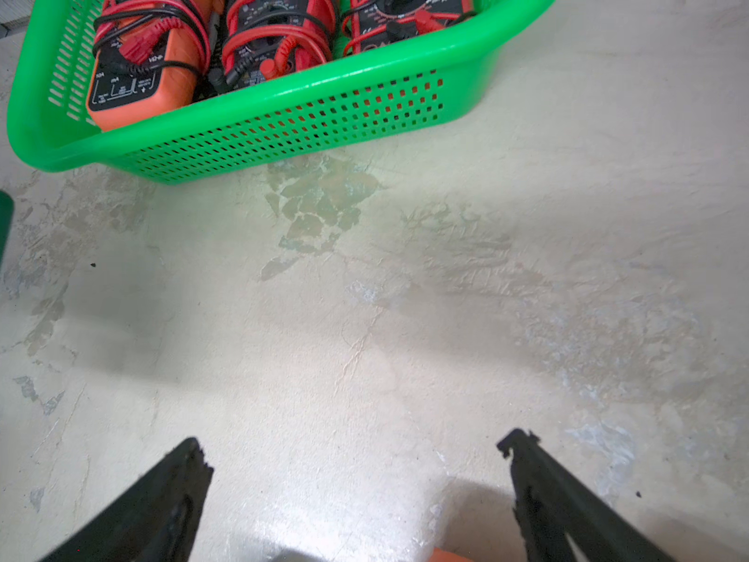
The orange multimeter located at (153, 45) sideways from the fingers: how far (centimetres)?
15.3 cm left to line up with the orange multimeter located at (153, 45).

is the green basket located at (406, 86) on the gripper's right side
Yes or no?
Yes

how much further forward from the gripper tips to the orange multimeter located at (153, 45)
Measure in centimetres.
21.9 cm or so.

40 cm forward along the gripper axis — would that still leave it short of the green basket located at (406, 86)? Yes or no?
No

